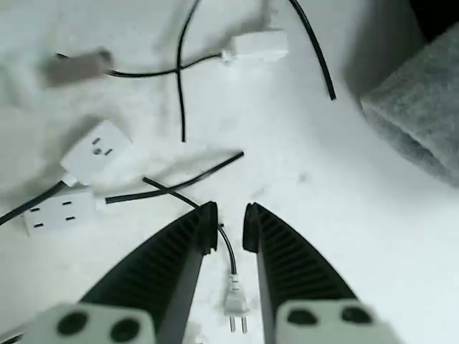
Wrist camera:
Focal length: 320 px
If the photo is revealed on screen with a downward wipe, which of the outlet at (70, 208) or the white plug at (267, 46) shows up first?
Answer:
the white plug
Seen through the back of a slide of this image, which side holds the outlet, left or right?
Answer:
right
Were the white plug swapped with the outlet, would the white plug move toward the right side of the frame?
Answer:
no
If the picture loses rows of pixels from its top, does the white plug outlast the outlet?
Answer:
no
